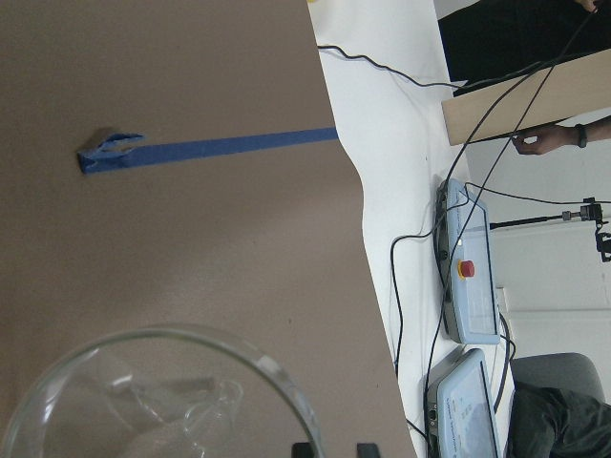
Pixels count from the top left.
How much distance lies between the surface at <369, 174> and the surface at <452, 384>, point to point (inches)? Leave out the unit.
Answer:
13.7
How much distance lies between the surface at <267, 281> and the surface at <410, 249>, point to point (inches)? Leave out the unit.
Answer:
17.6
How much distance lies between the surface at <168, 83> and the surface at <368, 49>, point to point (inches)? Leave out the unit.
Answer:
19.7
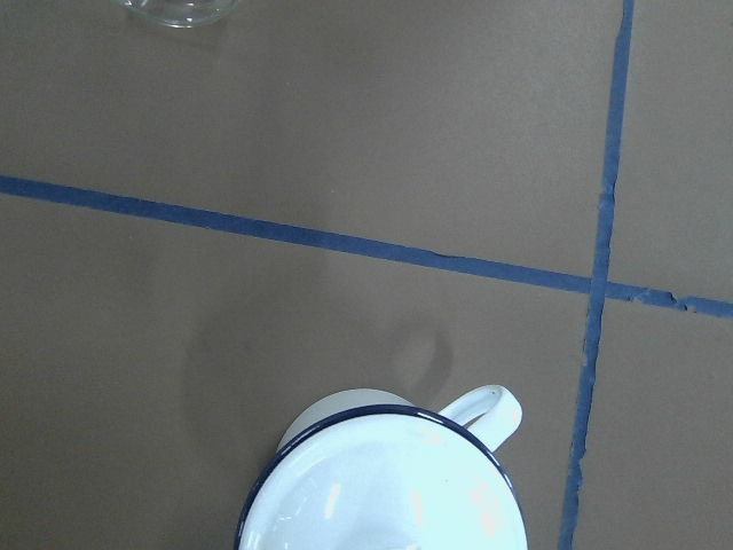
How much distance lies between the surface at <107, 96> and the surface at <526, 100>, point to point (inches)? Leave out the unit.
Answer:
9.5
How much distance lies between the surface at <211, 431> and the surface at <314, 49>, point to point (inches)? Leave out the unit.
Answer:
8.8
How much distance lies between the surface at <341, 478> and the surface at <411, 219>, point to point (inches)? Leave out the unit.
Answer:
6.4
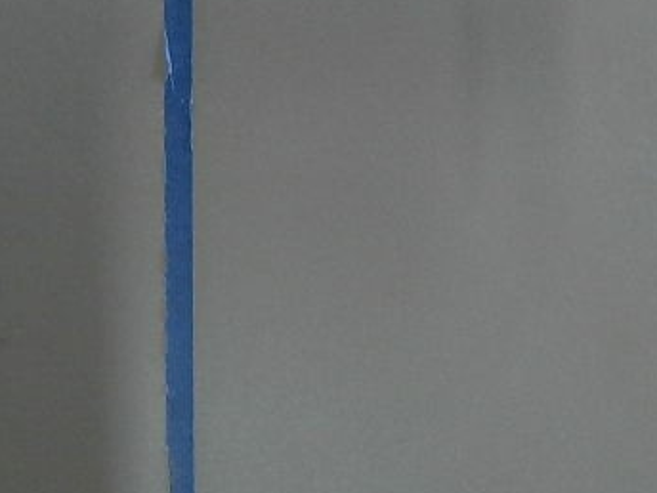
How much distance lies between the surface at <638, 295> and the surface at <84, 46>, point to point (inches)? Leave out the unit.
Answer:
8.7
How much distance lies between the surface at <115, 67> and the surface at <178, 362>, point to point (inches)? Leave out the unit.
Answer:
4.3
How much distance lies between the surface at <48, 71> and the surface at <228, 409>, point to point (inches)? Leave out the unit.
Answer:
5.4
